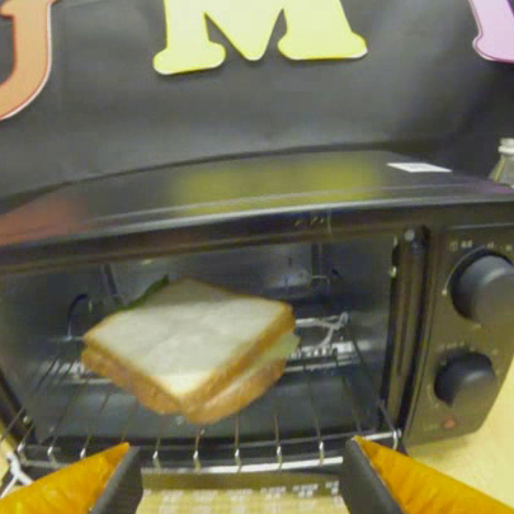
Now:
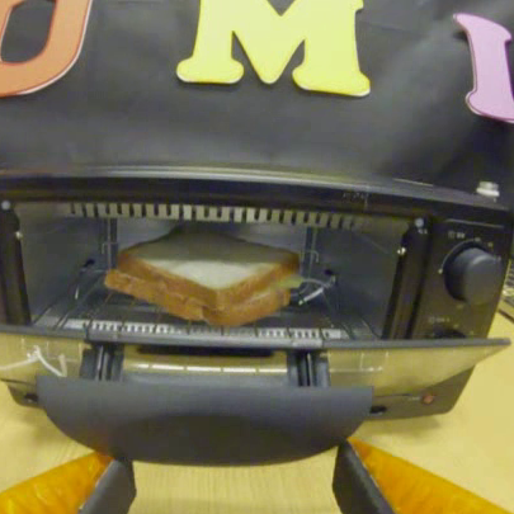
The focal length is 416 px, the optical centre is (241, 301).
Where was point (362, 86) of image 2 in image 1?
[357, 47]
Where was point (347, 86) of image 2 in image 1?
[341, 50]
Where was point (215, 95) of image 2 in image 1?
[200, 83]
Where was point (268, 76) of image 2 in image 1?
[252, 53]
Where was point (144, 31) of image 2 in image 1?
[110, 30]
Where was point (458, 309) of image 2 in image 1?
[473, 330]
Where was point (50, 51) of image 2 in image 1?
[20, 69]
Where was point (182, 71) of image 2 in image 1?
[160, 64]
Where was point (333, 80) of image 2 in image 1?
[324, 45]
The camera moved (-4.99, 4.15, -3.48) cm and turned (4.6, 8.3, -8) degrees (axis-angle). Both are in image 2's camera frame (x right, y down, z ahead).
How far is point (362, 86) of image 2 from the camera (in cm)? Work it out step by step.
In image 1: (357, 47)
Lens distortion: too large to triangulate
Estimated depth ≈ 63.4 cm
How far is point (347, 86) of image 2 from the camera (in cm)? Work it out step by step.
In image 1: (341, 50)
Lens distortion: too large to triangulate
Estimated depth ≈ 63.2 cm
